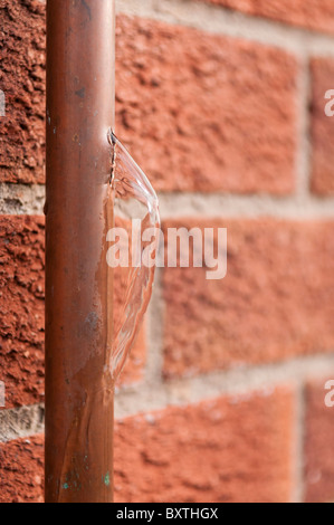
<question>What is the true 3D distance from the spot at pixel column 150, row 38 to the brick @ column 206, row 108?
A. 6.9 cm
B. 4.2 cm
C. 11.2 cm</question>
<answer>B</answer>
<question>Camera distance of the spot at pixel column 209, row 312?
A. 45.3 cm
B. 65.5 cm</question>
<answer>A</answer>
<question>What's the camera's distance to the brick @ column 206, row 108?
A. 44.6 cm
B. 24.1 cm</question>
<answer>A</answer>
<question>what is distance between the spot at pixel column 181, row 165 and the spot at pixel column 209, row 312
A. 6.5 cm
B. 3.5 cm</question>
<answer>A</answer>
